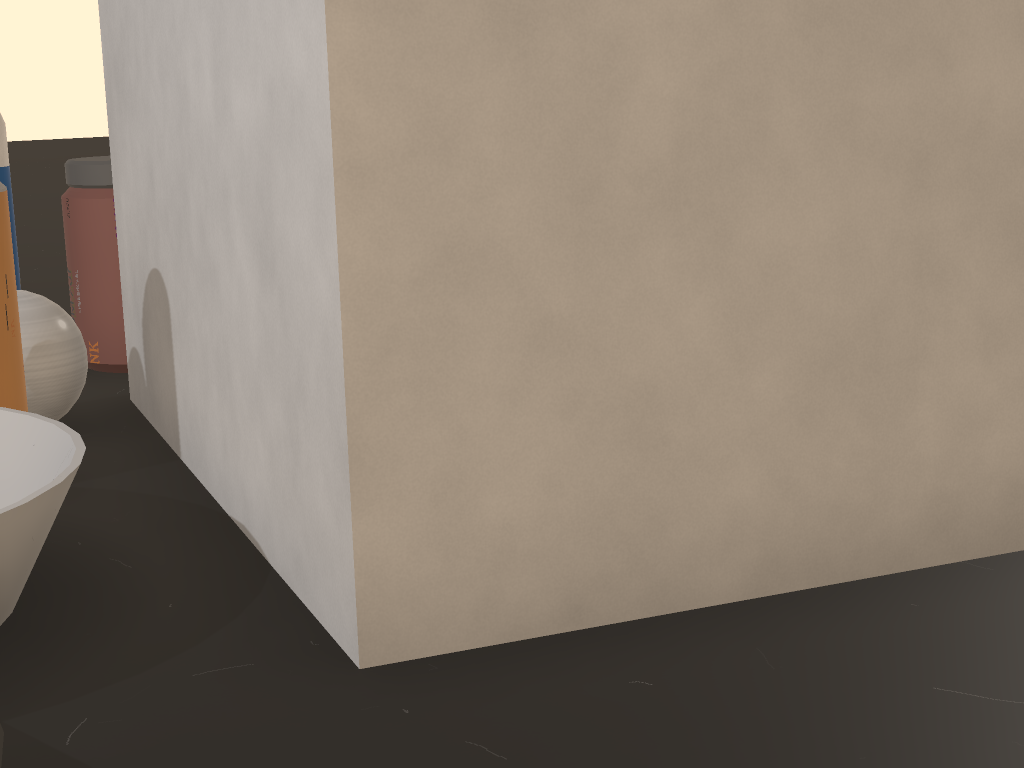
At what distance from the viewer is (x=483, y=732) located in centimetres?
36.3

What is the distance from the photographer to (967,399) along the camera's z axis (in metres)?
0.468

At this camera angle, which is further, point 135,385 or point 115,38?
point 135,385

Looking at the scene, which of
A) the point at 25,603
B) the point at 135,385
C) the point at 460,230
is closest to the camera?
the point at 460,230

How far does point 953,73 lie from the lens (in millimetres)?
445

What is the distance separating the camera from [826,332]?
44.3 centimetres

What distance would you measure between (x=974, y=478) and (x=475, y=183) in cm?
19.3

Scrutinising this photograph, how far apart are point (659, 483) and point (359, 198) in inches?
4.74

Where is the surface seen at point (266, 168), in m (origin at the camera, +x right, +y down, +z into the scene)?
(-0.072, -0.063, 0.444)

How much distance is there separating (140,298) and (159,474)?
11.7cm

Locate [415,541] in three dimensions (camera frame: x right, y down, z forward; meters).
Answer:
(-0.026, 0.042, 0.404)

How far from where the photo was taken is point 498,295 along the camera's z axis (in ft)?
1.316

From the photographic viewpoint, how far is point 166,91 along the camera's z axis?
22.95 inches

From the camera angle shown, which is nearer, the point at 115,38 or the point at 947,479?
the point at 947,479

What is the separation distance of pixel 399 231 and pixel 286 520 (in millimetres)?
121

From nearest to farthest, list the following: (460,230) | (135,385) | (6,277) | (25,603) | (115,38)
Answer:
1. (460,230)
2. (25,603)
3. (6,277)
4. (115,38)
5. (135,385)

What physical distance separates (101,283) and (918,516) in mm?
510

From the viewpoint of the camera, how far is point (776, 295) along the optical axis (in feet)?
1.425

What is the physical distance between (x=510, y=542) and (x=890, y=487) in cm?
12.6

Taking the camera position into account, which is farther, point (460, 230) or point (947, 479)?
point (947, 479)

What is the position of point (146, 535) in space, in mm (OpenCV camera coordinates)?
(-129, 53, 532)

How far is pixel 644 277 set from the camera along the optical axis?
0.417m

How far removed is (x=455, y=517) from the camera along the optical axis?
0.408 meters
